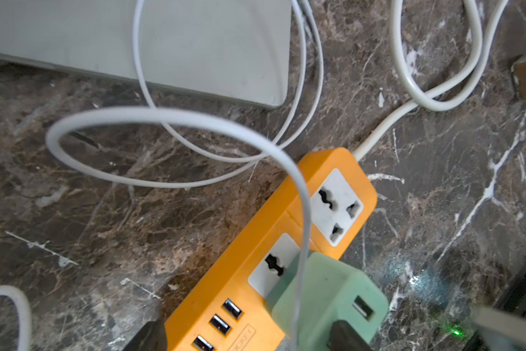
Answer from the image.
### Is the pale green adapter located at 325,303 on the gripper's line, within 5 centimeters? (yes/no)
yes

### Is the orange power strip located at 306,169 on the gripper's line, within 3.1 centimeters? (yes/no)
no

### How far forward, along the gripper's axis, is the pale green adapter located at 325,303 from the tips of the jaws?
around 1.1 centimeters

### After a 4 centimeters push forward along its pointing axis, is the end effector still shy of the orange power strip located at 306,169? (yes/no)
yes

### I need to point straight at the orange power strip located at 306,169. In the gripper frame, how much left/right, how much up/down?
right by 4.0 centimeters, up by 3.1 centimeters

